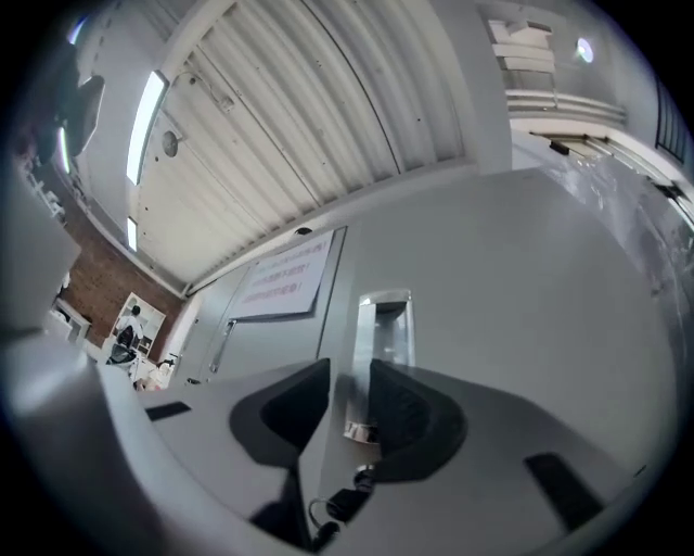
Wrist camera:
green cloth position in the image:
No green cloth visible.
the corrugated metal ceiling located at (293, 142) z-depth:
0.972 m.
